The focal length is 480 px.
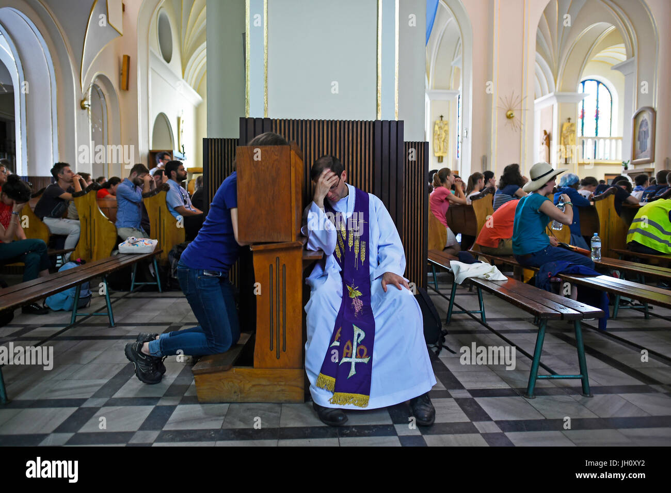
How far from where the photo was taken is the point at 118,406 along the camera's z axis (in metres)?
2.57

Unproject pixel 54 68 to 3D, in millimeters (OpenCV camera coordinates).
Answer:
(-5430, -3437, 9328)

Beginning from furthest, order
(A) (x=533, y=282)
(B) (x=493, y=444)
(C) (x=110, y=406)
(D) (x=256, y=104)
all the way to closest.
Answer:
(A) (x=533, y=282) > (D) (x=256, y=104) > (C) (x=110, y=406) > (B) (x=493, y=444)

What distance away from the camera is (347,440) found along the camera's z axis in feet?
7.27

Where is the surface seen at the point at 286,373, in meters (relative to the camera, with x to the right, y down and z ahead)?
(-0.27, 0.69, 2.63)

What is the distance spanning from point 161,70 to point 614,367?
14.4 metres

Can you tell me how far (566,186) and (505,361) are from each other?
3.73 metres

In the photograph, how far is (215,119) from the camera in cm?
600

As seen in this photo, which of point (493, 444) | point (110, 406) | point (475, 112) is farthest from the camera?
point (475, 112)

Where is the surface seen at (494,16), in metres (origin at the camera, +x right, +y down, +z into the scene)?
(4.02, -5.81, 12.16)

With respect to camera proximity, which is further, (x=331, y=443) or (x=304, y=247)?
(x=304, y=247)

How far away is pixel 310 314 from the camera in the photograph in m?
2.60

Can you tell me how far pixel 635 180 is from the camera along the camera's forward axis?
8.29 metres

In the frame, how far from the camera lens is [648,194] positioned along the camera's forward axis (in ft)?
21.3

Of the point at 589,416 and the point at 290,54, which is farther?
the point at 290,54

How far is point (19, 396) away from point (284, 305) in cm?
158

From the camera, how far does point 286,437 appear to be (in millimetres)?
2225

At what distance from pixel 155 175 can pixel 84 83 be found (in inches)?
190

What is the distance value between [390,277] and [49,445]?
183 centimetres

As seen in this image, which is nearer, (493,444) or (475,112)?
(493,444)

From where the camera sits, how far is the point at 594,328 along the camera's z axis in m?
4.14

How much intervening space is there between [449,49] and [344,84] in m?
13.8

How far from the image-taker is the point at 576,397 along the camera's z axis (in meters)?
2.71
